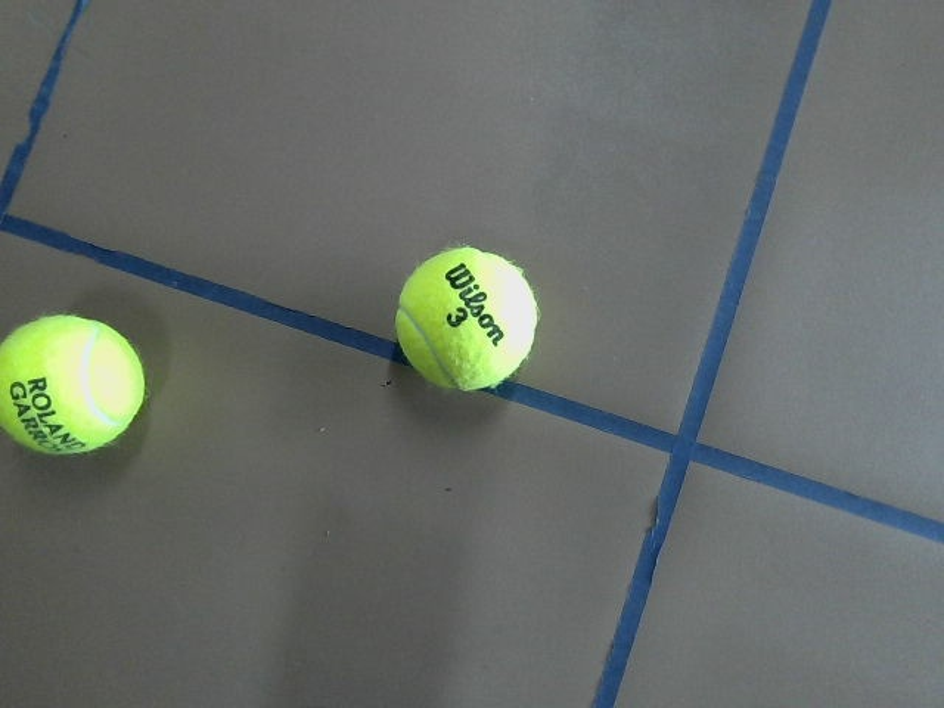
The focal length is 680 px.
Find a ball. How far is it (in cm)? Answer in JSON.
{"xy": [70, 372], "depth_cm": 31.4}
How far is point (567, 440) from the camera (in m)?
0.36
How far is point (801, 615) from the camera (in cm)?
34.6
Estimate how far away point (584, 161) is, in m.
0.37
